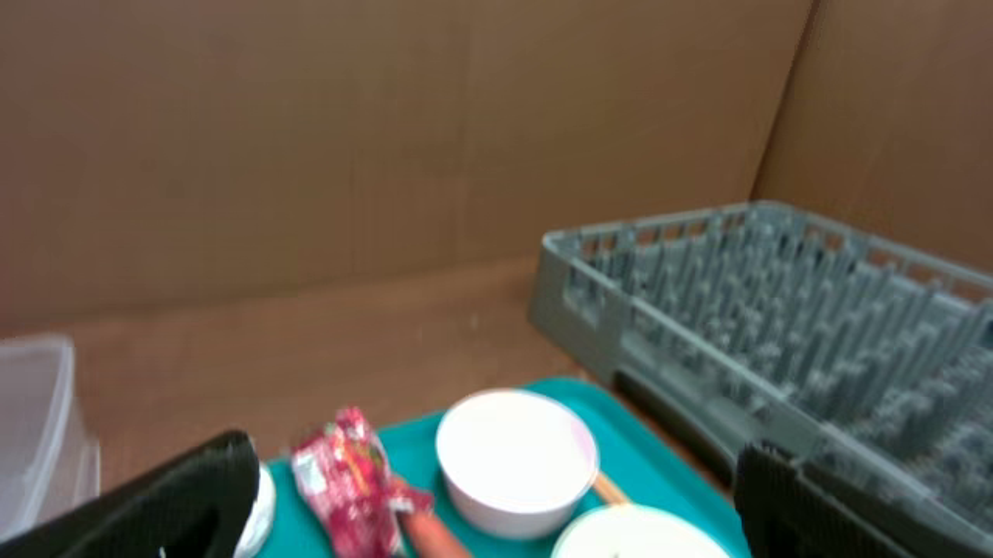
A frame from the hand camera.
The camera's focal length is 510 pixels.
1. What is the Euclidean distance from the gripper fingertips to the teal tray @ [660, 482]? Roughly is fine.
375 millimeters
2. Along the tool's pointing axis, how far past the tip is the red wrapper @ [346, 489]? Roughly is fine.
183 millimeters
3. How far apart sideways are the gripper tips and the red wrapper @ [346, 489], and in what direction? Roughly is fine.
107 millimeters left
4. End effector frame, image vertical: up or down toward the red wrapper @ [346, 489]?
down
